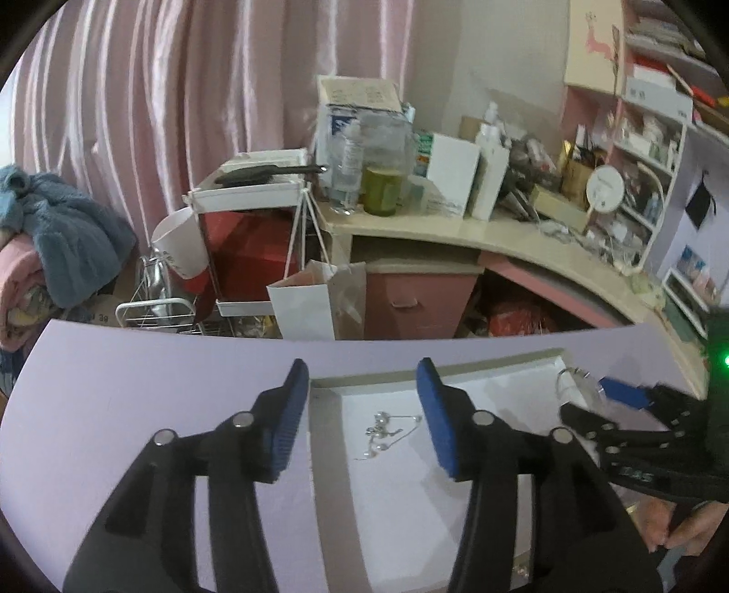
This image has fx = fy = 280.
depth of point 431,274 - 64.4cm
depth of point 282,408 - 8.5cm
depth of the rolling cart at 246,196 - 42.2cm
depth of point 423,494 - 17.4cm
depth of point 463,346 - 30.1cm
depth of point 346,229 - 51.6cm
